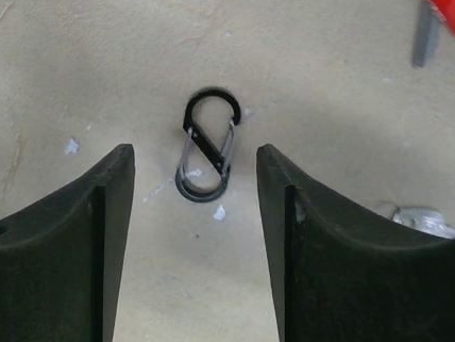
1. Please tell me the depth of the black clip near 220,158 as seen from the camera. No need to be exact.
~17 centimeters
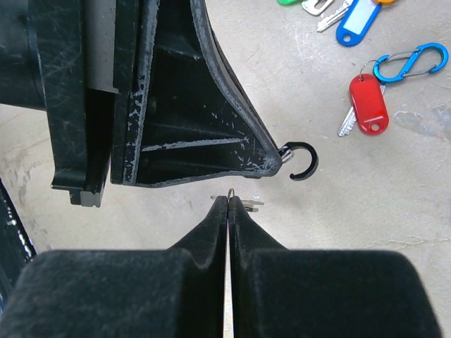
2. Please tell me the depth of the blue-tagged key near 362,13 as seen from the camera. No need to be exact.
~22 centimeters
